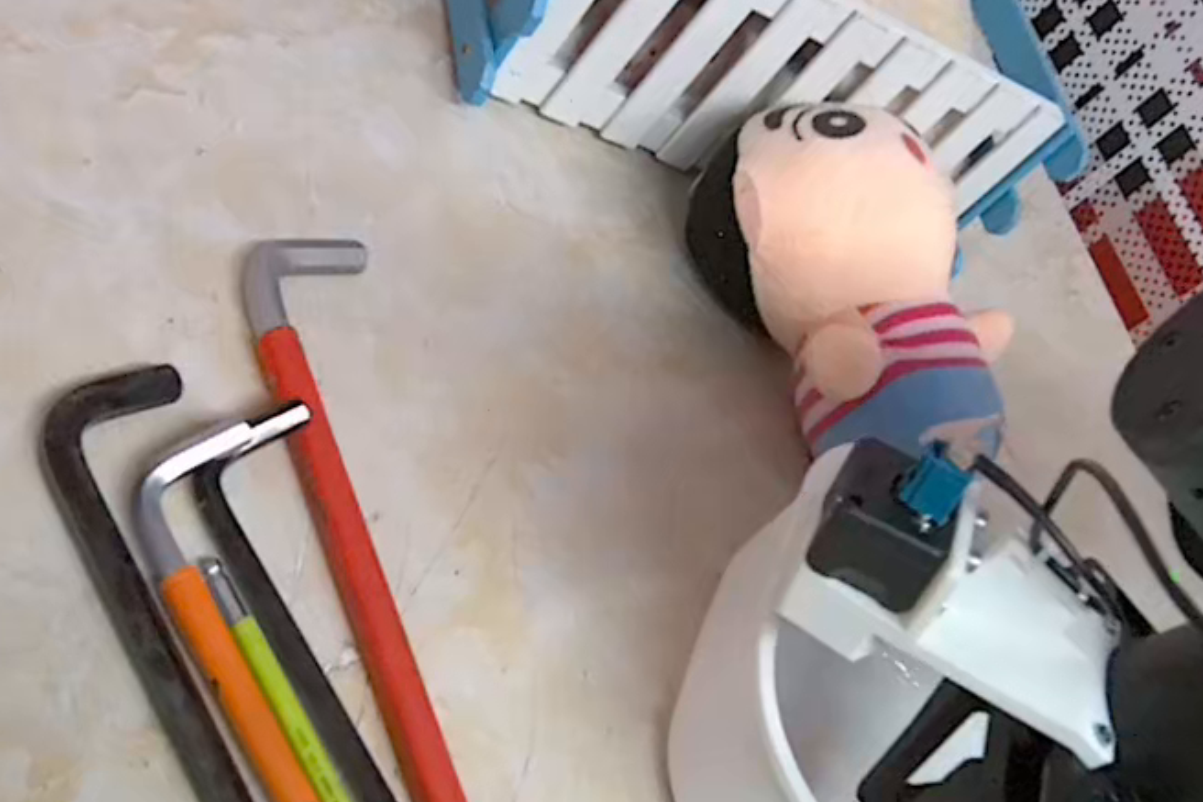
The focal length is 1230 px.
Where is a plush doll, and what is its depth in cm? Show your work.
Location: (820, 228)
Endpoints: (775, 342), (956, 234)
Size in pixels = √((956 - 775)² + (342 - 234)²) = 211 px
Real size ≈ 8.2 cm
Distance = focal length · real size / size in pixels = 1230 · 8.2 / 211 = 47.8 cm
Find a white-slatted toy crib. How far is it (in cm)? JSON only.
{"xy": [624, 13], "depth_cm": 49.9}
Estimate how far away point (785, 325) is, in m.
0.514
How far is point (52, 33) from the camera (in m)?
0.412
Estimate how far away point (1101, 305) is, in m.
0.807
